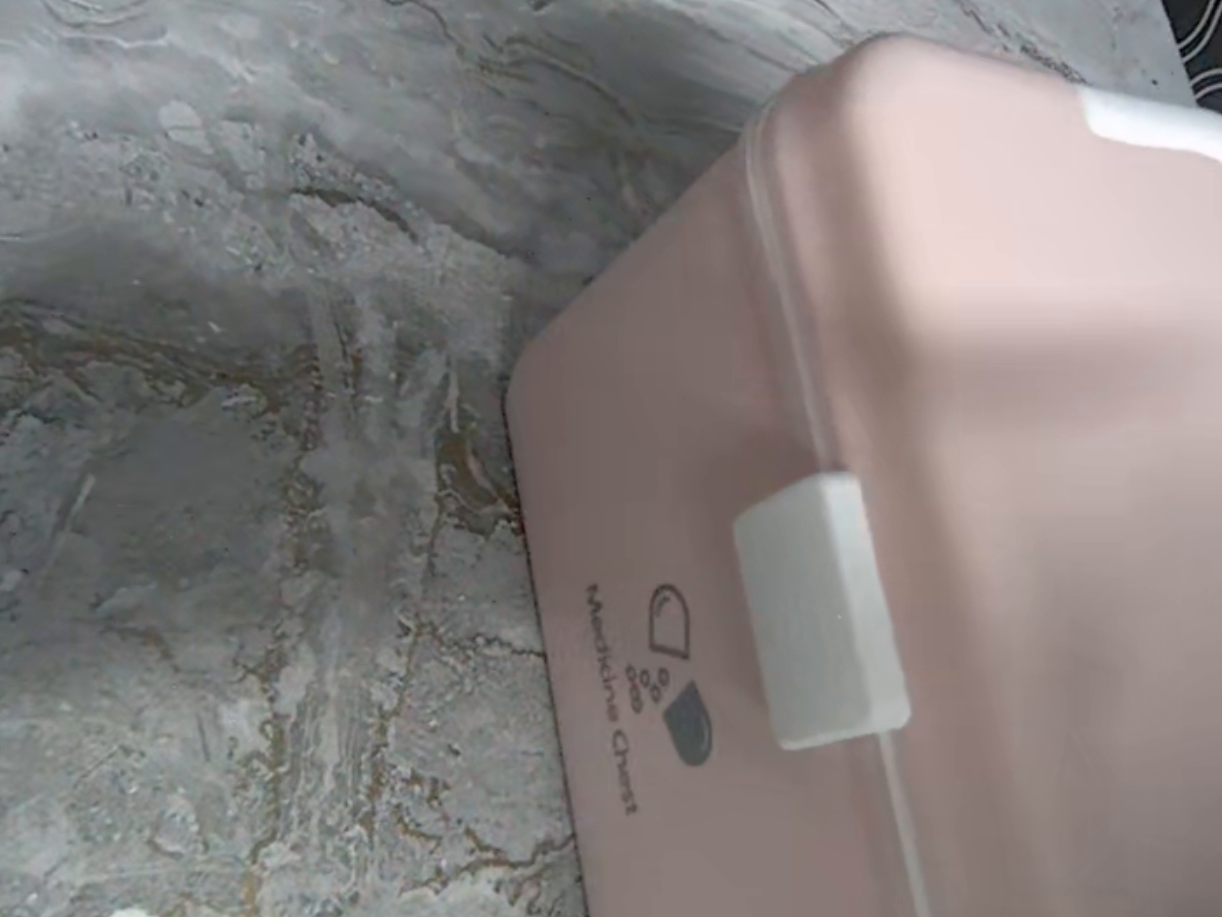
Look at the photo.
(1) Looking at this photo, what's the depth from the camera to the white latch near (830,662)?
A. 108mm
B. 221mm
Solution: B
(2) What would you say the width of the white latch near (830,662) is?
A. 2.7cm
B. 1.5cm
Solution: A
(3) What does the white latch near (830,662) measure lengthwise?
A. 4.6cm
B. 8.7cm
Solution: A
